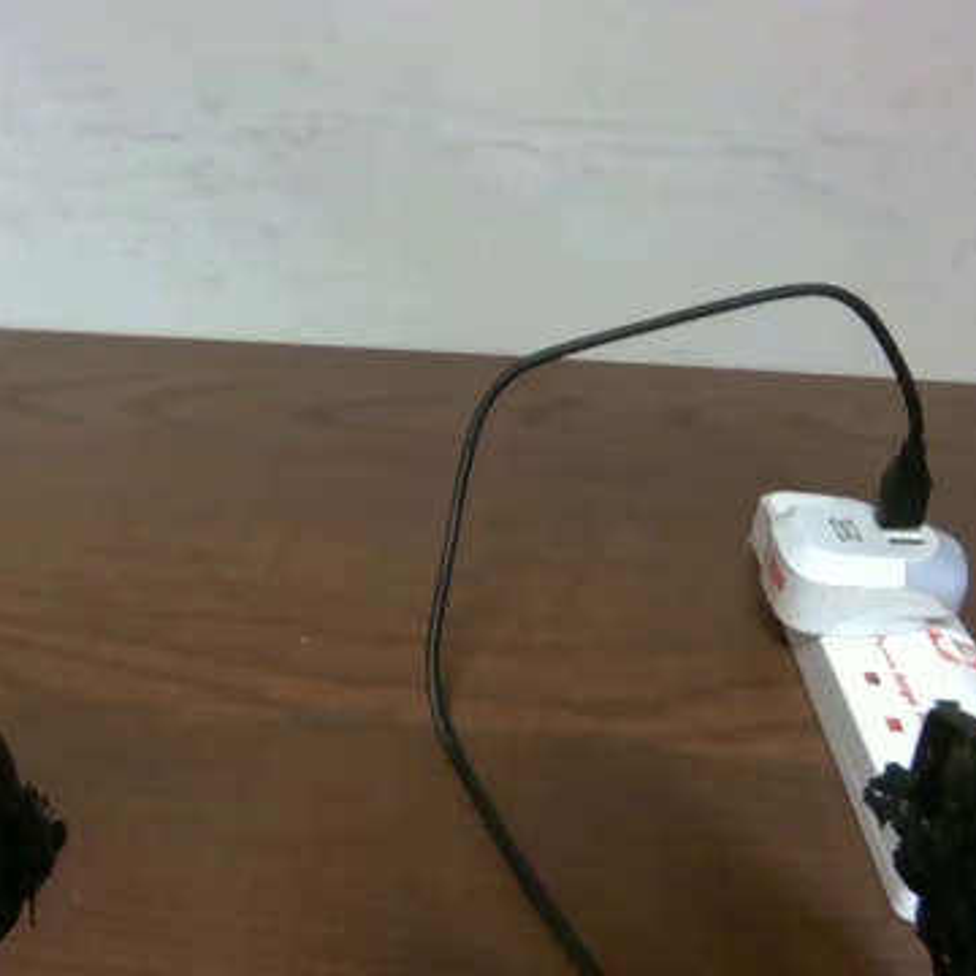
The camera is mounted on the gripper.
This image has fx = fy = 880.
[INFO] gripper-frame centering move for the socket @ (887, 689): 15.4 centimetres to the right; 12.2 centimetres down
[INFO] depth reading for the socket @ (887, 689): 30.7 centimetres
